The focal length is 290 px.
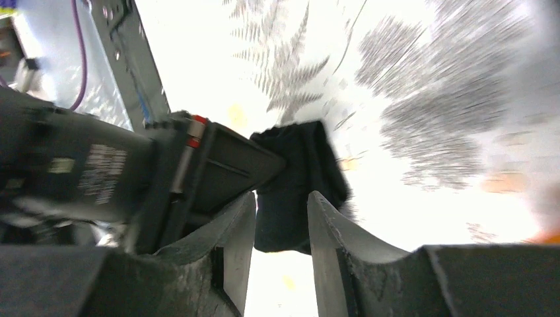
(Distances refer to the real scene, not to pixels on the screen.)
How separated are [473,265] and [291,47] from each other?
22.1 cm

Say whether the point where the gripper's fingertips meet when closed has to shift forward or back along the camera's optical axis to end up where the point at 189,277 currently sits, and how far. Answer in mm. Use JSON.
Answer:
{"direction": "back", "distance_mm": 101}

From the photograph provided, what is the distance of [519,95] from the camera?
148 millimetres

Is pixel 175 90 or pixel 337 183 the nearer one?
pixel 337 183

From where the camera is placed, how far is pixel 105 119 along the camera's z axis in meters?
0.504

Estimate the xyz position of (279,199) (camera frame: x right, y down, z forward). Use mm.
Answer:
(-3, 28, 217)

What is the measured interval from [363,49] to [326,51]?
1.13 inches

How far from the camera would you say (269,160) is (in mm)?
205

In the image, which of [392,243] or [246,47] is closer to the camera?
[392,243]

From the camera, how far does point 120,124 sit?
468mm

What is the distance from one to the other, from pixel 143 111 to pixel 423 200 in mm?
373

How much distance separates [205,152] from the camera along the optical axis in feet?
0.560

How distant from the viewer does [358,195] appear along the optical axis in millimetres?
227

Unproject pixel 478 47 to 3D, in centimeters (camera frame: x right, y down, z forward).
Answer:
(10.6, -6.2, 15.3)

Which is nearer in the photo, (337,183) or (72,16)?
(337,183)

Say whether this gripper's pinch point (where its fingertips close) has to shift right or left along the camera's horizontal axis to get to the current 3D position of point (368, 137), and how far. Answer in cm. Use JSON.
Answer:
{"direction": "right", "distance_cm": 6.3}

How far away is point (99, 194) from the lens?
0.145 metres

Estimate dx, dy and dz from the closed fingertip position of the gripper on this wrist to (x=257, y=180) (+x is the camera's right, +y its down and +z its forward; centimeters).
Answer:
(-1.7, -0.5, 5.2)

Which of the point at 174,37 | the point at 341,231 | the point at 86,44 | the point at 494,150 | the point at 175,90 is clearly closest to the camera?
the point at 341,231

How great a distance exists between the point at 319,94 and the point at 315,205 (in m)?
0.125

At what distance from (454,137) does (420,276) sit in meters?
0.166

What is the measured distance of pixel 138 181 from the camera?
0.512 feet

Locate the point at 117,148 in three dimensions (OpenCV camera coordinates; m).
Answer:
(-0.088, -0.007, 0.151)

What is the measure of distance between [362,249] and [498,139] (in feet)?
0.450

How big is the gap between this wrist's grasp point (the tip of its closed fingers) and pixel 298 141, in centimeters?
8.6

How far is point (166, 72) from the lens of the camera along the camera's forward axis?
34.8 cm

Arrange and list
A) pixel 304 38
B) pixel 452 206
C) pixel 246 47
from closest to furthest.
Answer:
pixel 452 206 < pixel 304 38 < pixel 246 47
